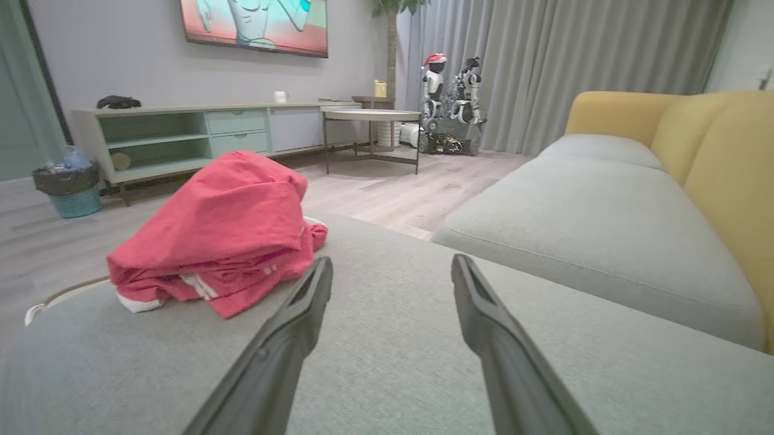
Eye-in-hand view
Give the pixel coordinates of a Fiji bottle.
Can't see any Fiji bottle.

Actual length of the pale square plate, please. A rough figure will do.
Pale square plate not found.

